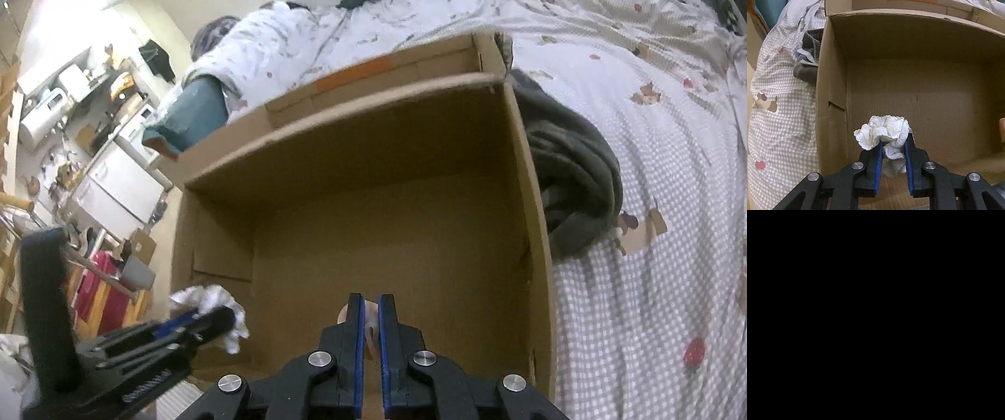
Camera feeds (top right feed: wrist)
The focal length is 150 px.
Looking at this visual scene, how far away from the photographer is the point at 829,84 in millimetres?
139

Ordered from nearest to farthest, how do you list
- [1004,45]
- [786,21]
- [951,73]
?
[1004,45] < [951,73] < [786,21]

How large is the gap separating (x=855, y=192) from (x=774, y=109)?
0.839 ft

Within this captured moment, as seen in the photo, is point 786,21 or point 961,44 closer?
point 961,44

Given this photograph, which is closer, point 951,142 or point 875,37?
point 875,37

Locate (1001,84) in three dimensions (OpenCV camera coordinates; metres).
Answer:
(0.227, -0.036, 0.191)

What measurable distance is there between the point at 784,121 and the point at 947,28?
11.40 inches

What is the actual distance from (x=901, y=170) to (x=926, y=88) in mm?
146

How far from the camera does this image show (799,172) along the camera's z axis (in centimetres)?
18.5

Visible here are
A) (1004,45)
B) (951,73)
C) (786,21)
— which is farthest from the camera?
(786,21)

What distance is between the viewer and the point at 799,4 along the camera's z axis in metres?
0.35

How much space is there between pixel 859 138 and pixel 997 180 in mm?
156

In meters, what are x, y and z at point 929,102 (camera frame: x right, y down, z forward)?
(0.083, -0.003, 0.214)

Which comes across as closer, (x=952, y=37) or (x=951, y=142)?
(x=952, y=37)

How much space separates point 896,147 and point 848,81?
0.474 feet

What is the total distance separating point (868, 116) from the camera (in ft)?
0.70

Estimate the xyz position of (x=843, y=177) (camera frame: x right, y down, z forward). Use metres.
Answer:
(-0.019, 0.039, 0.072)

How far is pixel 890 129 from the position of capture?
104mm

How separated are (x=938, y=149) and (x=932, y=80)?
11.0cm

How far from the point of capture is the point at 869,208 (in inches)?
4.11

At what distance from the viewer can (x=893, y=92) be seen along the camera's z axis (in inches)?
8.54

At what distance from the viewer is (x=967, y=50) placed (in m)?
0.18

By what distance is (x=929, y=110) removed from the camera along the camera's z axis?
21.3cm
